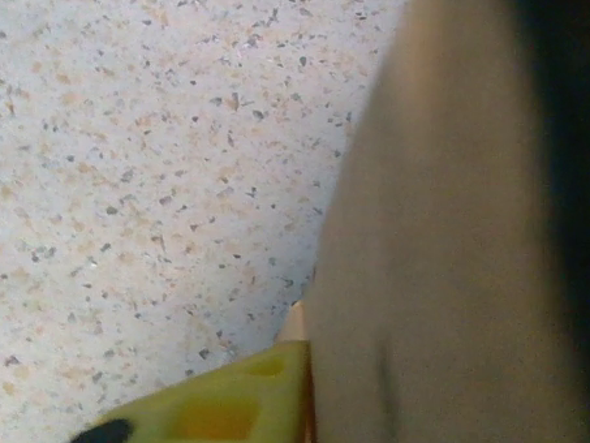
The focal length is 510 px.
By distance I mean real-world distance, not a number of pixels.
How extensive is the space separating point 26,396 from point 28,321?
0.021 meters

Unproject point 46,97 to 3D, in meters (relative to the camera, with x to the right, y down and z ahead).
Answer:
(-0.079, -0.040, 0.164)

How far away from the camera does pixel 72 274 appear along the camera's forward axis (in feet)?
0.518

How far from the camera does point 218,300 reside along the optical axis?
0.162m

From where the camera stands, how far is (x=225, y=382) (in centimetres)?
7.6

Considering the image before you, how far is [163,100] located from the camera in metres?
0.169

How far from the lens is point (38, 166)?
0.528ft

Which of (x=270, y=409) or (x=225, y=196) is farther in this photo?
(x=225, y=196)

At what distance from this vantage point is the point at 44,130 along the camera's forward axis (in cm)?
16.3

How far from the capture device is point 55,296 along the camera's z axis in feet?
0.513

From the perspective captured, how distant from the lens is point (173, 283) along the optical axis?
6.35 inches

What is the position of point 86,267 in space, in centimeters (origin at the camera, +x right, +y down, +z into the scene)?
(-6.2, 1.4, 15.9)

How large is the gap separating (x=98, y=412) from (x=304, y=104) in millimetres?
114

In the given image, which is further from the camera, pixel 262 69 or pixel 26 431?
pixel 262 69

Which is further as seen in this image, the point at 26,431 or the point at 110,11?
the point at 110,11

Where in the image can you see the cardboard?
(440, 263)
